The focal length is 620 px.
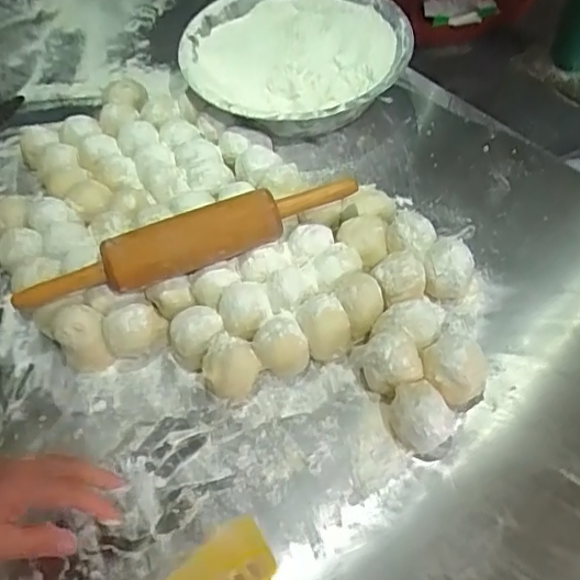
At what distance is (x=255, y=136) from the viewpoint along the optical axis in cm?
72.1

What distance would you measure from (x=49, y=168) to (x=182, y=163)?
0.18 metres

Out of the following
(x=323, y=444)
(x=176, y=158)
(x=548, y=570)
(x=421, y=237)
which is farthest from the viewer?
(x=176, y=158)

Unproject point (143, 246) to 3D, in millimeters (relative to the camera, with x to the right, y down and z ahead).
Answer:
(-137, -41, 585)

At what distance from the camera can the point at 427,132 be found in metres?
0.78

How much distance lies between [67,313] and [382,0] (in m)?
0.55

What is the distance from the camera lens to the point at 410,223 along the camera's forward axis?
0.62m

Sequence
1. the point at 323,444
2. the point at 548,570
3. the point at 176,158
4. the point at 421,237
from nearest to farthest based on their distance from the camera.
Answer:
the point at 548,570, the point at 323,444, the point at 421,237, the point at 176,158

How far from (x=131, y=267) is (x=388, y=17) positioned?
47.9 cm

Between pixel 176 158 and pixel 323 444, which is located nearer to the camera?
pixel 323 444

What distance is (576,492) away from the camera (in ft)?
1.71

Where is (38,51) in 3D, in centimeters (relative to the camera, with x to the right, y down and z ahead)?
(-38.3, -36.5, 95.9)

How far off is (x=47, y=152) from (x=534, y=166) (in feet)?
1.96

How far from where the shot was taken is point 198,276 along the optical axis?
60.5 centimetres

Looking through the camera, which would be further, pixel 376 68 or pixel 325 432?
pixel 376 68

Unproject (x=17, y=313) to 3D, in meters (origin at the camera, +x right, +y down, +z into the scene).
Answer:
(-0.285, 0.025, 0.658)

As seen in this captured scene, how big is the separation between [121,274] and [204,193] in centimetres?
15.6

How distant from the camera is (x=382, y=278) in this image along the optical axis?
0.59 meters

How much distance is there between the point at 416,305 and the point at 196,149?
0.32m

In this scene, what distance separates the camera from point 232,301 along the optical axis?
23.29 inches

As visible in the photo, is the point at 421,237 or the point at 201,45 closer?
the point at 421,237

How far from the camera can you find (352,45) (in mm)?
765

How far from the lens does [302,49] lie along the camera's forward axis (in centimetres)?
79.5
